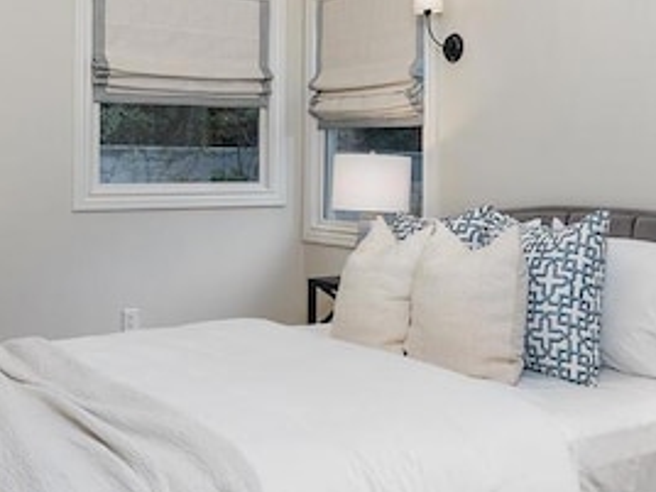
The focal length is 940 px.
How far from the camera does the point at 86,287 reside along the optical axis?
15.4ft

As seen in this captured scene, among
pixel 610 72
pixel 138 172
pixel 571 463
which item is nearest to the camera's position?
pixel 571 463

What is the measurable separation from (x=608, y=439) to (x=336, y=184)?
218cm

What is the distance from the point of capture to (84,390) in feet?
7.91

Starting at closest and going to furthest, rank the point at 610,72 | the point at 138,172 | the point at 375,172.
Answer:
the point at 610,72 < the point at 375,172 < the point at 138,172

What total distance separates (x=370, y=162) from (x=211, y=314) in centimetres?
142

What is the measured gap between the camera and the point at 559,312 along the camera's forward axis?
2.72 metres

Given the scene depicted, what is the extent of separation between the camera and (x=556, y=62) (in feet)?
12.1

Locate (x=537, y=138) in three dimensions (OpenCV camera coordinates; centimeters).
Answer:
(86, -44, 379)

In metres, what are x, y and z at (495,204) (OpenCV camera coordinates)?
(0.73, -0.18, 4.00)

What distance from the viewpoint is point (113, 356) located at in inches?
112

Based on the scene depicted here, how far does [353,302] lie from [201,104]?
221cm

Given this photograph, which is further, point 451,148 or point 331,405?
point 451,148

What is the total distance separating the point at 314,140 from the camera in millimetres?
5164

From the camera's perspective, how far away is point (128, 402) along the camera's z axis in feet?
7.48

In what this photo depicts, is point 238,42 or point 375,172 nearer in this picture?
point 375,172

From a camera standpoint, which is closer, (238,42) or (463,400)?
(463,400)

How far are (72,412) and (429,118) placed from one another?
2.58 meters

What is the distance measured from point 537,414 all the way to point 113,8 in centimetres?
328

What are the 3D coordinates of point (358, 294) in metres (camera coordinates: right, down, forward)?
(0.10, 0.16, 3.08)

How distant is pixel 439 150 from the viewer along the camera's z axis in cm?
429

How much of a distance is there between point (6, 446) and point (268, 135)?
3328mm

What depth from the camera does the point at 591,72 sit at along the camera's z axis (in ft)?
11.6
